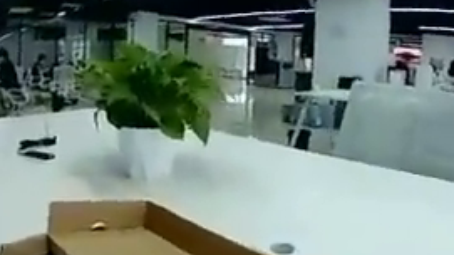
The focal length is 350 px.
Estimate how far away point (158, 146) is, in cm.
85.2
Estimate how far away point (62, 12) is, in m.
5.173
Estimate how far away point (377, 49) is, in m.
5.345
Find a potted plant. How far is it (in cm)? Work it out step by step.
Pixel: (154, 96)
Opposite edges: (127, 44), (180, 140)
Size in the image = sqrt((180 - 127)^2 + (140 - 44)^2) = 110 px
Real size ≈ 25.7 cm
Distance = focal length * real size / size in the image = 350 * 25.7 / 110 = 81.8 cm
